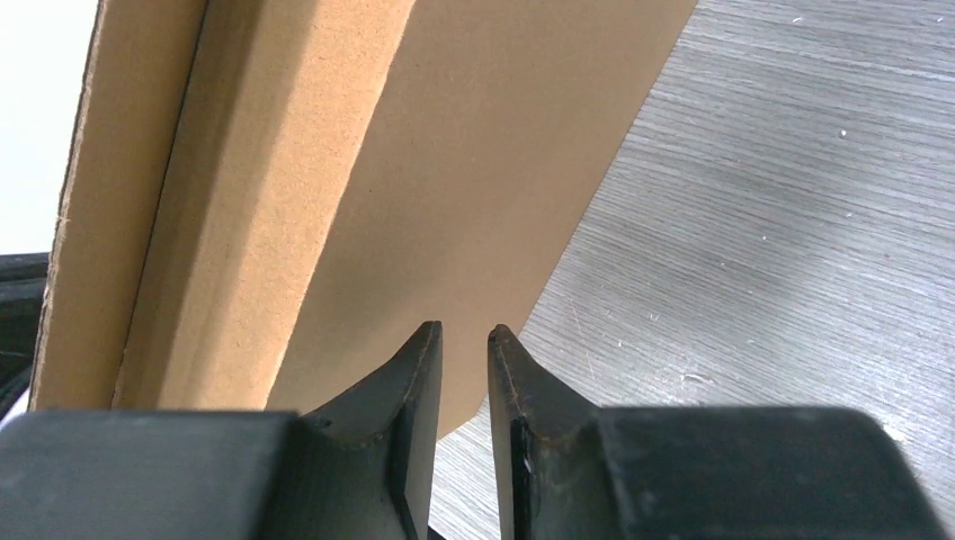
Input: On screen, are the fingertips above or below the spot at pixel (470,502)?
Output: Above
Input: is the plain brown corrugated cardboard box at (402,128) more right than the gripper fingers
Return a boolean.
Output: False
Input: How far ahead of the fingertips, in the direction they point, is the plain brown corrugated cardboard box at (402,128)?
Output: 0.7 in
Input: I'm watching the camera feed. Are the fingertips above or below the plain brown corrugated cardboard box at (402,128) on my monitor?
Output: Below
